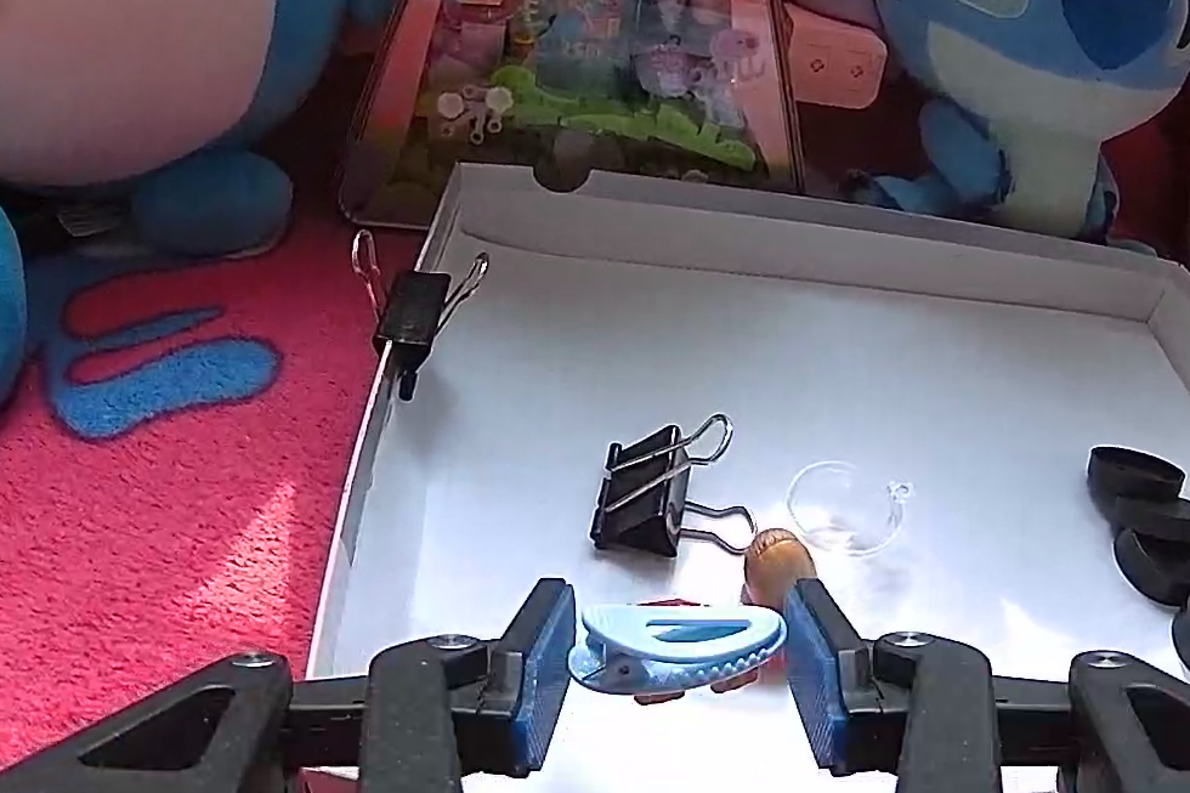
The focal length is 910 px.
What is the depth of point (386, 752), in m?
0.07
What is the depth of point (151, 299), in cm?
27.1
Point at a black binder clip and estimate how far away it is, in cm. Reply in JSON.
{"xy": [645, 479], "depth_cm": 23.1}
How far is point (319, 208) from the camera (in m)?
0.33
